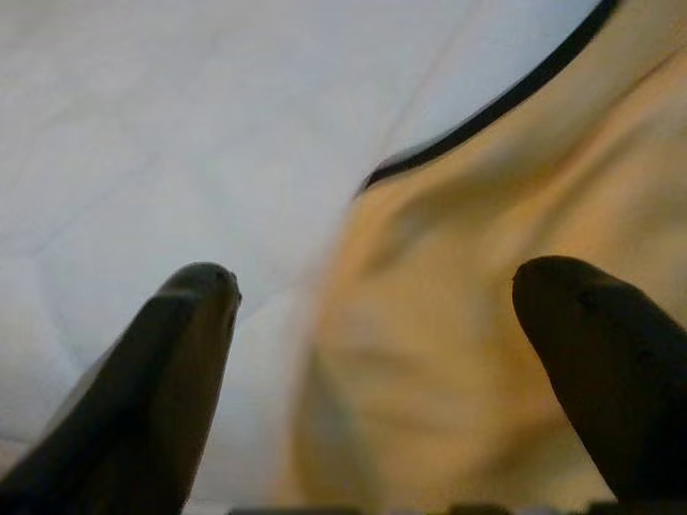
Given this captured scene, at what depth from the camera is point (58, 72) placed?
37.3 centimetres

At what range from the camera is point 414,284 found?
0.490 ft

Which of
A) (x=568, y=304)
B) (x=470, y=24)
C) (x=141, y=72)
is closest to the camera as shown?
(x=568, y=304)

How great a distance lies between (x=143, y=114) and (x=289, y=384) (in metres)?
0.225

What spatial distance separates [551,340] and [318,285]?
98 millimetres

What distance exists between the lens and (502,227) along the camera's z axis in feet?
0.476

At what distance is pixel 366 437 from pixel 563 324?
0.260ft

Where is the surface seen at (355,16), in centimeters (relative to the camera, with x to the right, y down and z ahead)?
(0.8, -15.5, 27.8)

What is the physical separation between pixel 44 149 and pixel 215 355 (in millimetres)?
303

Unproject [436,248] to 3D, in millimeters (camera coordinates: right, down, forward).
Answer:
(32, -3, 151)

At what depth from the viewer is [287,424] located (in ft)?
0.508

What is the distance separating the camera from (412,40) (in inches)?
9.60

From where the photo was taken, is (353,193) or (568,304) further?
(353,193)

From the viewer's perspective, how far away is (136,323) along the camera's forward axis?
2.81 inches

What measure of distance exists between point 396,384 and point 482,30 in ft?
0.631

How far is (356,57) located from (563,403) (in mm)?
222

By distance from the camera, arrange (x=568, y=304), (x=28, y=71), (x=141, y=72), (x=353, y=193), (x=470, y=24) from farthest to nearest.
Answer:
(x=28, y=71) → (x=141, y=72) → (x=470, y=24) → (x=353, y=193) → (x=568, y=304)

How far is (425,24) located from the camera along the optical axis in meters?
0.249

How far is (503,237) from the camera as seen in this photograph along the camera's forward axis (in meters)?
0.143

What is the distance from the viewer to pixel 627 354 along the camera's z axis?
6.7 centimetres

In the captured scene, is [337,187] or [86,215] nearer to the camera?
[337,187]

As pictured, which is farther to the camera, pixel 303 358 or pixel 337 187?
pixel 337 187

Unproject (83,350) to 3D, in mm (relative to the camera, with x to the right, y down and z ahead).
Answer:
(-127, 45, 211)
